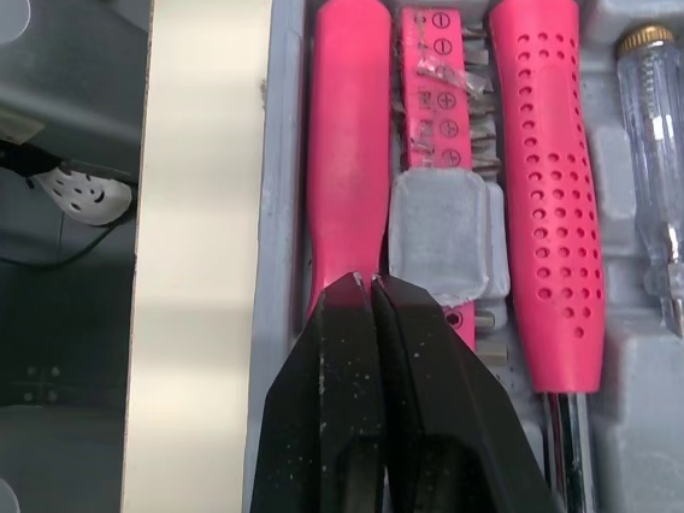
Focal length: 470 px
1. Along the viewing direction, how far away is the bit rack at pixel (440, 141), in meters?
Maybe 0.119 meters.
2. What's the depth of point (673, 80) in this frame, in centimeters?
It's roughly 12.4 centimeters from the lens.
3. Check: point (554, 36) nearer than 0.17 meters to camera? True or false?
true
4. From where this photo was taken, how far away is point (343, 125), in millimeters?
I'd estimate 117 millimeters.
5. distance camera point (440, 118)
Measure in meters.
0.121 meters.
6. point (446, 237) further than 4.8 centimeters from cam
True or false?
true
